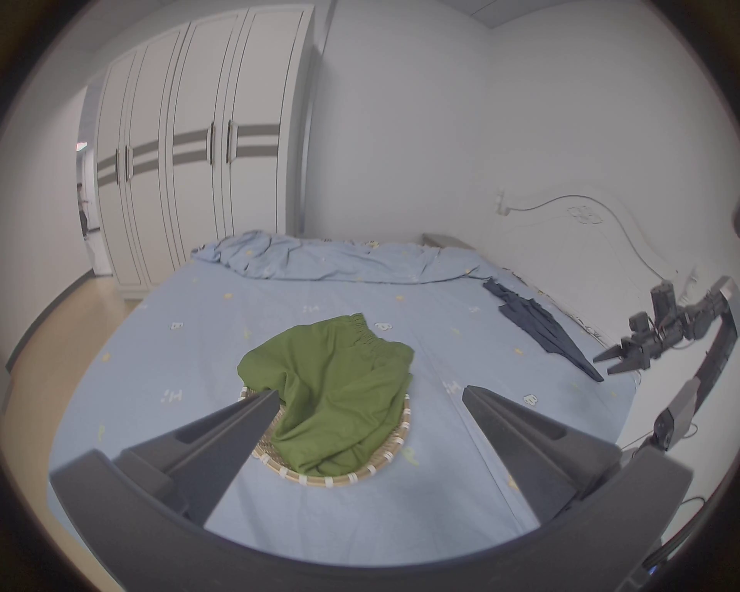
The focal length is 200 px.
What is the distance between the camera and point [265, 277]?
28.1in
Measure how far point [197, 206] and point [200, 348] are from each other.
42.4in
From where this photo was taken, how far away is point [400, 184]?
63.3in
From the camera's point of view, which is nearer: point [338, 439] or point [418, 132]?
Point [338, 439]
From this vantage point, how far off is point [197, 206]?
36.1in
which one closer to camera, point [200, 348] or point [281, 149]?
Point [200, 348]
